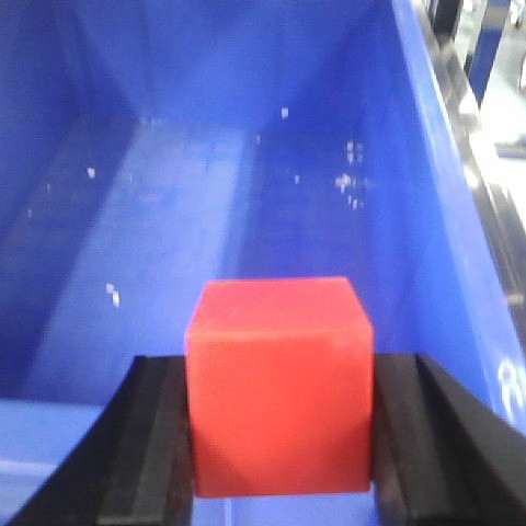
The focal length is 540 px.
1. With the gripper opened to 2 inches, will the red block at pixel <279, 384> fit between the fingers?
yep
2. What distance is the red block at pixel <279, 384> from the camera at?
99 millimetres
